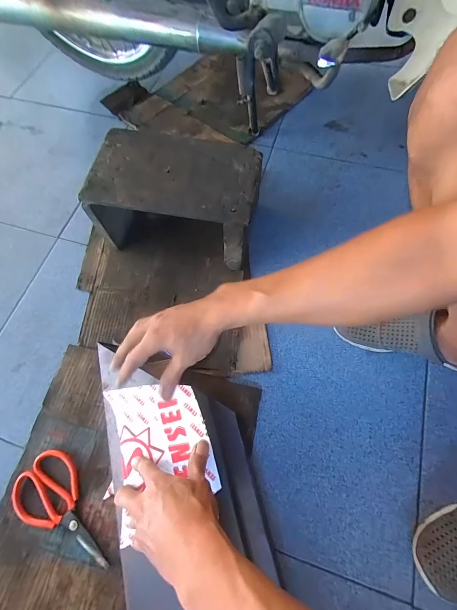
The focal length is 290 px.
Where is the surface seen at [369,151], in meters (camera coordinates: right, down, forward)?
(0.346, -0.378, 0.701)

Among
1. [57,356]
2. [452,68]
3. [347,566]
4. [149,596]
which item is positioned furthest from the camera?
[57,356]

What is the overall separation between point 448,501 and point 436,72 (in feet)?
1.830

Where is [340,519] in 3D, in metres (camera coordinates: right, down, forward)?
(0.171, 0.326, 0.435)

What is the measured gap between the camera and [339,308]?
27.5 centimetres

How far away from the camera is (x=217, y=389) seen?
500 millimetres

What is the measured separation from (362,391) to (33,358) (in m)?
0.618

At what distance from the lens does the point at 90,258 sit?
627 mm

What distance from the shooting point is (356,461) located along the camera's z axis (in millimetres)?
461

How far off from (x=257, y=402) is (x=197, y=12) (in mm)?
774

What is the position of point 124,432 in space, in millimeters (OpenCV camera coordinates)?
(-145, 177, 397)

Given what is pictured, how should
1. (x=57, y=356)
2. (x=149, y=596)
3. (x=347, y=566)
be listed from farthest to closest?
(x=57, y=356)
(x=347, y=566)
(x=149, y=596)

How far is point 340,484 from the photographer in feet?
1.478

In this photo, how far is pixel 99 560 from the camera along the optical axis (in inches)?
16.36

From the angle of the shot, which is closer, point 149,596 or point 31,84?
point 149,596

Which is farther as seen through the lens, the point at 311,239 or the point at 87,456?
the point at 311,239

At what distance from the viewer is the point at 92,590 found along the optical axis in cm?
40.9

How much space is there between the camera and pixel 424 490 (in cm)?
44.6

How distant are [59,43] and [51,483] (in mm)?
1107

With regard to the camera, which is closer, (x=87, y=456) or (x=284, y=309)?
(x=284, y=309)

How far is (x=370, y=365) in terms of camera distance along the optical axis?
0.517 meters

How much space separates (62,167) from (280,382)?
755mm

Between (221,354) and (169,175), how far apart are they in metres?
0.330
